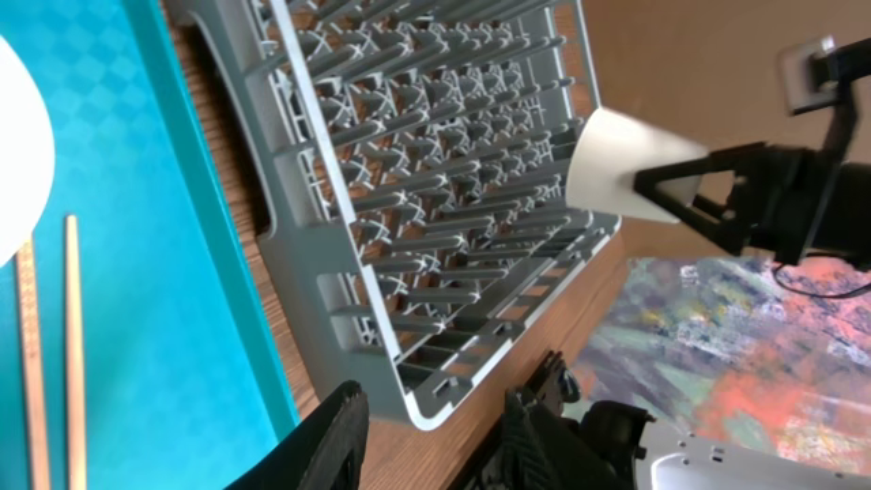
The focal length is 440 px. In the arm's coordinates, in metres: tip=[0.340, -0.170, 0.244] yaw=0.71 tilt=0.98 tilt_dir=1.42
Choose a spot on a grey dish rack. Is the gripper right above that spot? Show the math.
Grey dish rack: pixel (482, 249)
Going straight down, the gripper lands at: (118, 333)
Error right in the picture ≈ 0.348 m
Error up in the picture ≈ 0.081 m
Picture right, in the arm's axes = (cos(yaw), sin(yaw)) = (cos(0.71), sin(0.71)) = (0.758, 0.652)
Picture up, in the arm's axes = (-sin(yaw), cos(yaw)) = (-0.652, 0.758)
Move = error right × picture right + error up × picture up = 0.348 × (0.758, 0.652) + 0.081 × (-0.652, 0.758) = (0.211, 0.288) m
Target = tip + move = (0.340, -0.170) + (0.211, 0.288) = (0.551, 0.118) m
Length of the move = √(0.211² + 0.288²) = 0.357 m
Lined up (within 0.02 m)? 0.357 ≥ 0.02, so no
